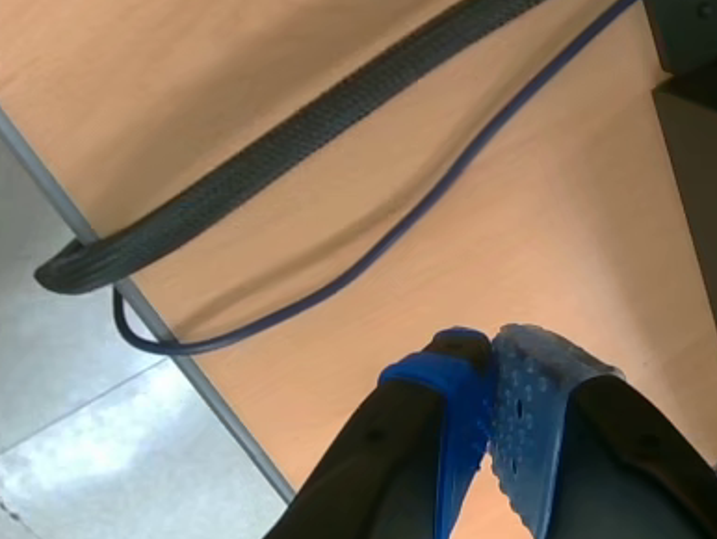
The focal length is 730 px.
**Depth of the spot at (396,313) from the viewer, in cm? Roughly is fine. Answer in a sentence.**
That's 32 centimeters.

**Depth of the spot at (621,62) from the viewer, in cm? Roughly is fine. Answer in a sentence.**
That's 30 centimeters.

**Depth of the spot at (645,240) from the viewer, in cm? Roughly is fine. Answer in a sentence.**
That's 33 centimeters.

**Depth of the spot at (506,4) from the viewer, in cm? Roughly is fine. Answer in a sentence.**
That's 26 centimeters.

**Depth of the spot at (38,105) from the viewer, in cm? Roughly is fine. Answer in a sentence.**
That's 27 centimeters.

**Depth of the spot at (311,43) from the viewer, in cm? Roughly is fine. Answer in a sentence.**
That's 28 centimeters.

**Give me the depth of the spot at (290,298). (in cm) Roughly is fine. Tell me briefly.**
31 centimeters or so.

